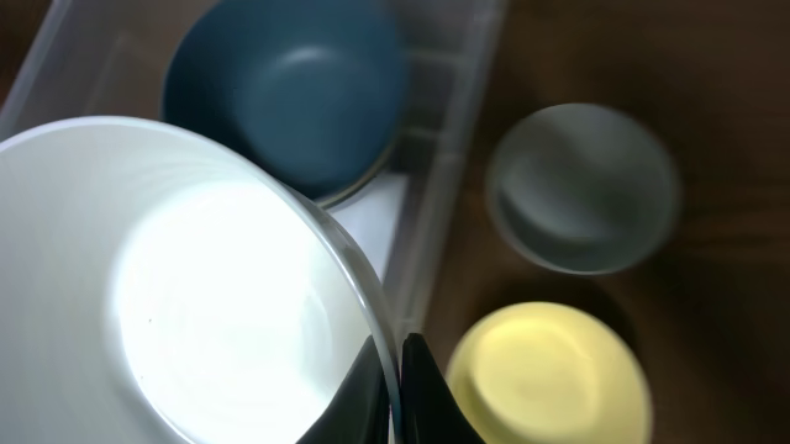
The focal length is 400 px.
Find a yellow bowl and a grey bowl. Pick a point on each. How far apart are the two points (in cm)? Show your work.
Yellow bowl: at (547, 382), depth ~ 28.7 cm
Grey bowl: at (583, 184), depth ~ 31.3 cm
Difference across the image ~ 15.0 cm
Depth difference = 31.3 - 28.7 = 2.6 cm
Total distance = sqrt(difference across the image**2 + depth difference**2) = sqrt(15.0**2 + 2.6**2) = 15.2 cm
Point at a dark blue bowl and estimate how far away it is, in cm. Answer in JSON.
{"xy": [286, 79], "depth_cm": 32.4}
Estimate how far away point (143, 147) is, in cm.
10.2
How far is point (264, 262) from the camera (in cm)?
11.5
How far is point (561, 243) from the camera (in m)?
0.31
